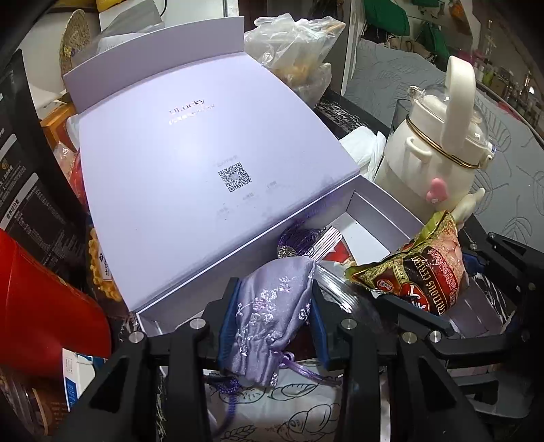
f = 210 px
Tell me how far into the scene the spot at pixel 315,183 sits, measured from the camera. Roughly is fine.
16 cm
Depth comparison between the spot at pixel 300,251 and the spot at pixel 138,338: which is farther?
the spot at pixel 300,251
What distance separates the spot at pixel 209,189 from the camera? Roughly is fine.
14 cm
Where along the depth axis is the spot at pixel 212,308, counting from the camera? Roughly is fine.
9 cm
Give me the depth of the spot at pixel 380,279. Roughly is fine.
11 cm
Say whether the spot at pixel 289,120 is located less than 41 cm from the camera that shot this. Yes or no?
yes
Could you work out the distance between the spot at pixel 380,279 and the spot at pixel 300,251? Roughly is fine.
6 cm
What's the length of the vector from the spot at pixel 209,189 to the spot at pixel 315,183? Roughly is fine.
8 cm
